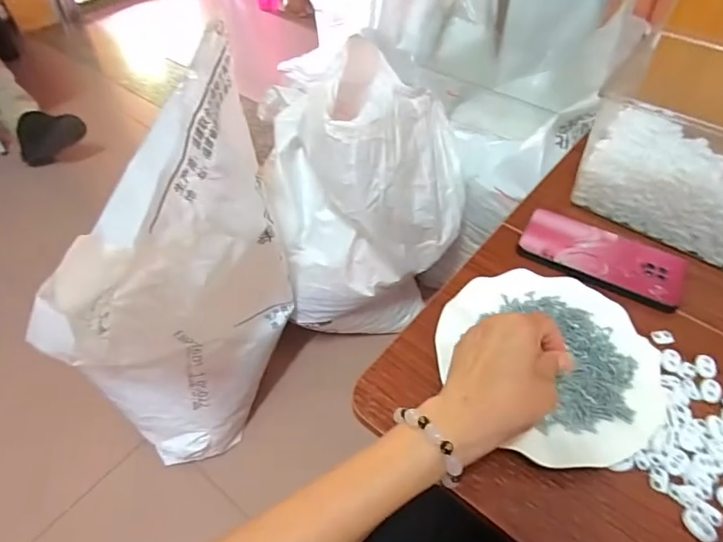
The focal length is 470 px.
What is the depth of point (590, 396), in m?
0.405
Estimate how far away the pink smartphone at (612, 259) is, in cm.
50.4
